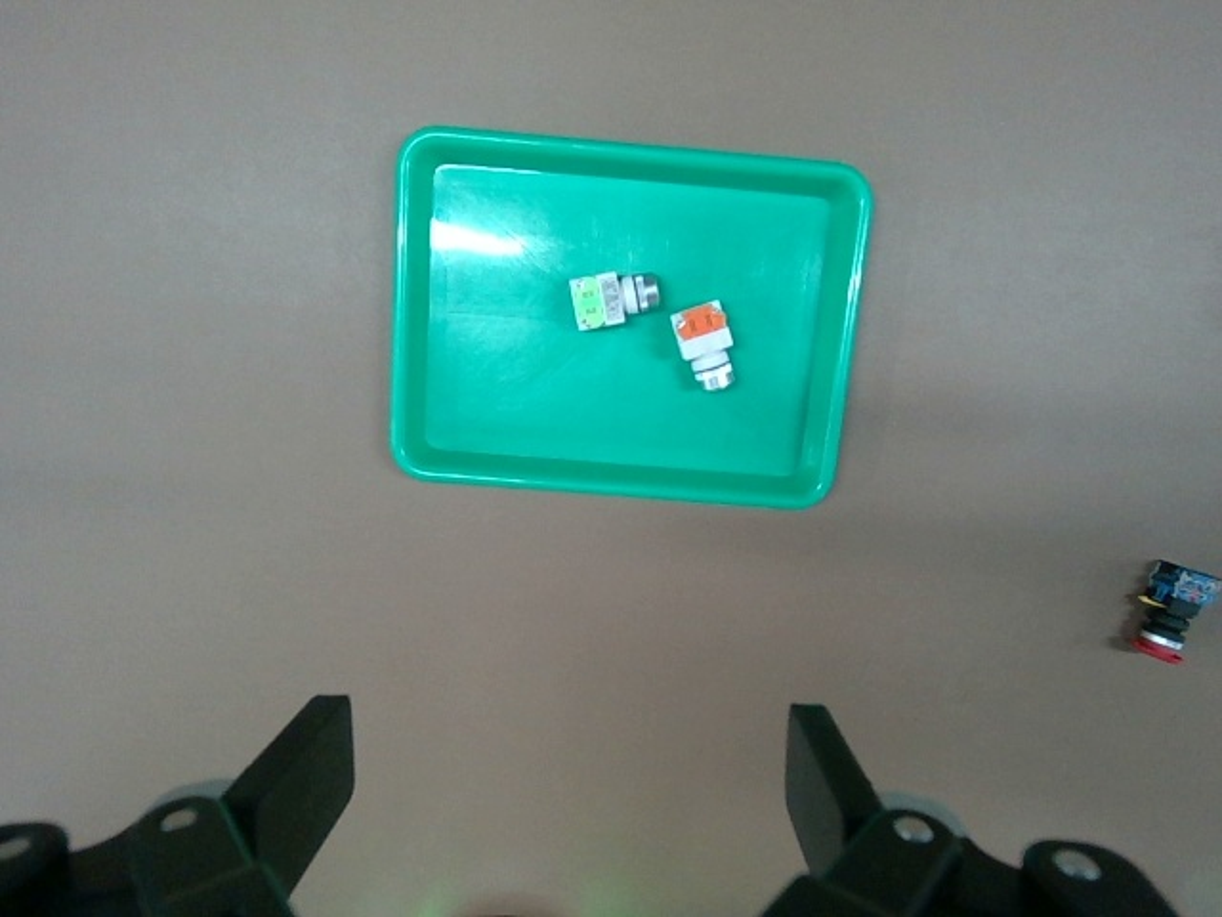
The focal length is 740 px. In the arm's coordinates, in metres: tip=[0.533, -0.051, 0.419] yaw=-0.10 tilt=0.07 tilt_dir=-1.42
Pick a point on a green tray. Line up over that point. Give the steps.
Green tray: pixel (499, 383)
Spot straight below the gripper: (594, 460)
Gap right in the picture ≈ -0.072 m
Gap up in the picture ≈ 0.063 m
Picture right, in the arm's axes = (cos(yaw), sin(yaw)) = (cos(-0.10), sin(-0.10)) = (0.995, -0.100)
Picture up, in the arm's axes = (-sin(yaw), cos(yaw)) = (0.100, 0.995)
Move = gap right × picture right + gap up × picture up = -0.072 × (0.995, -0.100) + 0.063 × (0.100, 0.995) = (-0.065, 0.070) m
Goal = tip + move = (0.533, -0.051) + (-0.065, 0.070) = (0.468, 0.019) m
Length of the move = √((-0.065)² + 0.070²) = 0.096 m
Lined up to begin with (within 0.02 m)? 0.096 ≥ 0.02, so no
